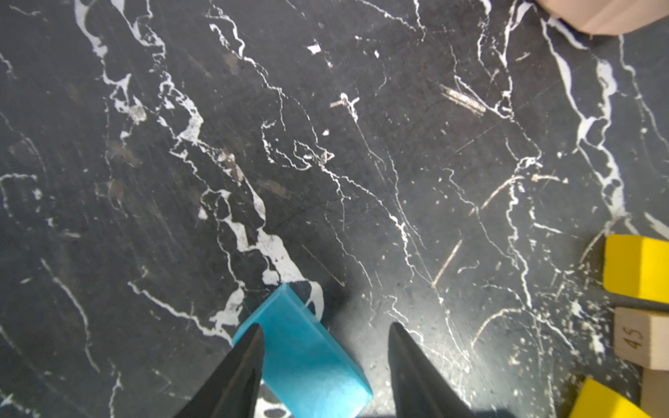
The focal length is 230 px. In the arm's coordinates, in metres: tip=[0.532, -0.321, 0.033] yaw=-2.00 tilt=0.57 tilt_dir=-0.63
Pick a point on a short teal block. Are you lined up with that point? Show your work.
Short teal block: pixel (307, 361)
Where the gripper would land: (325, 328)
Error right in the picture ≈ -0.008 m
Error up in the picture ≈ -0.010 m
Picture right, in the arm's axes = (cos(yaw), sin(yaw)) = (cos(-2.00), sin(-2.00)) = (-0.416, -0.909)
Picture up, in the arm's axes = (-sin(yaw), cos(yaw)) = (0.909, -0.416)
Move = error right * picture right + error up * picture up = -0.008 * (-0.416, -0.909) + (-0.010) * (0.909, -0.416) = (-0.006, 0.011) m
New position = tip + move = (0.532, -0.321) + (-0.006, 0.011) = (0.526, -0.310) m
Length of the move = sqrt((-0.006)^2 + 0.011^2) = 0.013 m
Lined up (within 0.02 m)? 0.013 < 0.02, so yes
